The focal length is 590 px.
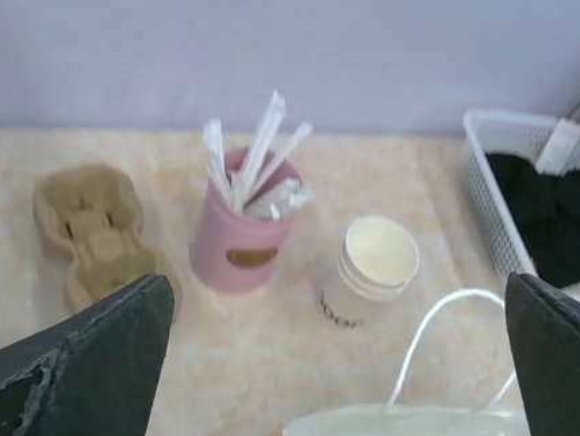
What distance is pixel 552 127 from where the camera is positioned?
97.1 cm

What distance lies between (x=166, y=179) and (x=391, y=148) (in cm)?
37.9

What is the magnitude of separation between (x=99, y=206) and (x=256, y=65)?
0.282 metres

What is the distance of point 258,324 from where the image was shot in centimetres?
71.4

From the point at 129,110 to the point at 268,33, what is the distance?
0.722ft

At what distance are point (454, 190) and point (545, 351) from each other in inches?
34.23

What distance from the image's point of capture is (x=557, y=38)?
89.7 cm

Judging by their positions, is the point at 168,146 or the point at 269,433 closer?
the point at 269,433

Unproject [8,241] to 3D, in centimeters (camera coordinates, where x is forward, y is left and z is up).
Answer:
(69.3, 32.0, -2.7)

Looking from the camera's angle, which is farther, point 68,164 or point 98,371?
point 68,164

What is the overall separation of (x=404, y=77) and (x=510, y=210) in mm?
259

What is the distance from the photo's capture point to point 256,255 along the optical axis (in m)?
0.660

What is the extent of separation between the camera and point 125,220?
68.5cm

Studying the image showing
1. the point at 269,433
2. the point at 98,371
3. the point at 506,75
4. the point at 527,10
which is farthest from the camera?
the point at 506,75

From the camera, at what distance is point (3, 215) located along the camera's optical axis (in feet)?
2.335

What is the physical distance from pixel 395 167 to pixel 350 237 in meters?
0.336

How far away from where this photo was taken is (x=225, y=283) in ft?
2.324

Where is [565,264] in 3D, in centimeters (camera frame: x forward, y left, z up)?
(84.4, -41.4, -7.0)

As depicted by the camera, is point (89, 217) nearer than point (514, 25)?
Yes

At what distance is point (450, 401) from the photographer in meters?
0.720

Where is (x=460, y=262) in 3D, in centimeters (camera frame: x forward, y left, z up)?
(86.3, -25.7, -6.6)

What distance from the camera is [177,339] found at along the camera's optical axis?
0.677 meters

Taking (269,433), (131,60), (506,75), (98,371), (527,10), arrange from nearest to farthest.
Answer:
(98,371), (269,433), (131,60), (527,10), (506,75)
